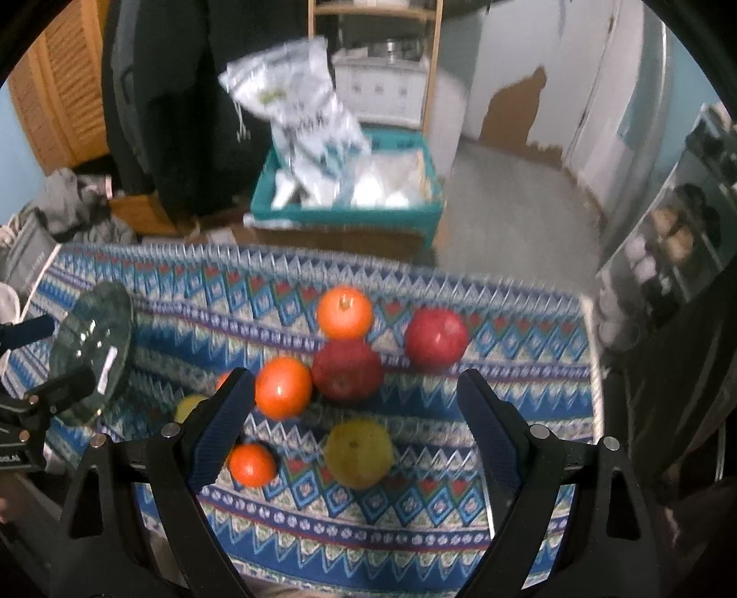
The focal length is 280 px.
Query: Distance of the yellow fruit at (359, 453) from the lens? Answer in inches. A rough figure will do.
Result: 8 inches
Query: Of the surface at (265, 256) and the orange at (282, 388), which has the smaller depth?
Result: the orange at (282, 388)
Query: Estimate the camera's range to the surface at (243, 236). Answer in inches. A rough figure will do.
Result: 29 inches
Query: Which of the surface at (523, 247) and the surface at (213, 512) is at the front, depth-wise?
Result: the surface at (213, 512)
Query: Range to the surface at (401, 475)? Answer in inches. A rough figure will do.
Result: 10 inches
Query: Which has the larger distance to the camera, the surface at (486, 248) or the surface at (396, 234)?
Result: the surface at (486, 248)
